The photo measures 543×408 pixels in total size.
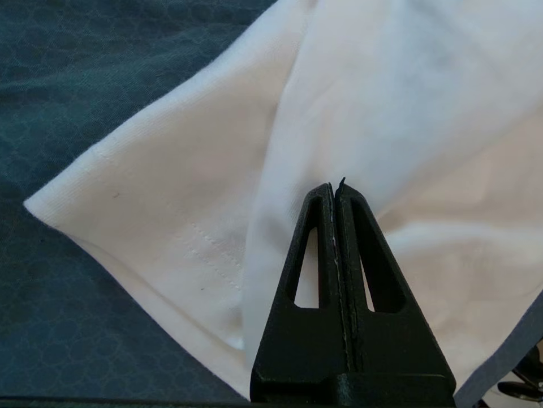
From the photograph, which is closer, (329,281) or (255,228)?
(329,281)

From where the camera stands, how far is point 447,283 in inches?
6.00

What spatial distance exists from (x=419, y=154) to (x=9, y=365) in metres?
0.164

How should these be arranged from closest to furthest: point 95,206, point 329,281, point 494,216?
1. point 329,281
2. point 95,206
3. point 494,216

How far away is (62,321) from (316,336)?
105mm

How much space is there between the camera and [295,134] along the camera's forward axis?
13.4 centimetres

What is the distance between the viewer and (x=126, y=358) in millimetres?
142

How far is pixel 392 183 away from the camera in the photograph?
13.6 cm

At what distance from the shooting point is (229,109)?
0.433ft

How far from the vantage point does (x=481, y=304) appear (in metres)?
0.160

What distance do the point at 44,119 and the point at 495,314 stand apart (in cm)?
20.4

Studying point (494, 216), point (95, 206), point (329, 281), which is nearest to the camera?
point (329, 281)

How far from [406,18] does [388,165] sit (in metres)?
0.057

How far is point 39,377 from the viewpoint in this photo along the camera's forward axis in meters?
0.134

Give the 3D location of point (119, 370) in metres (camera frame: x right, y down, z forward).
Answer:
(-0.057, 0.062, 0.141)

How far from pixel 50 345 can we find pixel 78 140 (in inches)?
2.90

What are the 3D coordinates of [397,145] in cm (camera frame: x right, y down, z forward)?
(4.8, -2.2, 13.6)

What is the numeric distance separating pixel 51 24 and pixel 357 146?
0.391 ft

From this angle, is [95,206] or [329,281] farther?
[95,206]

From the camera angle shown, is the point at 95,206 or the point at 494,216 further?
the point at 494,216

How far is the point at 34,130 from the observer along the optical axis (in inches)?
5.30

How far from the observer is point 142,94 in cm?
14.0

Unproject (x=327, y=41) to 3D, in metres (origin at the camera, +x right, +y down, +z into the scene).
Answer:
(0.021, -0.060, 0.135)
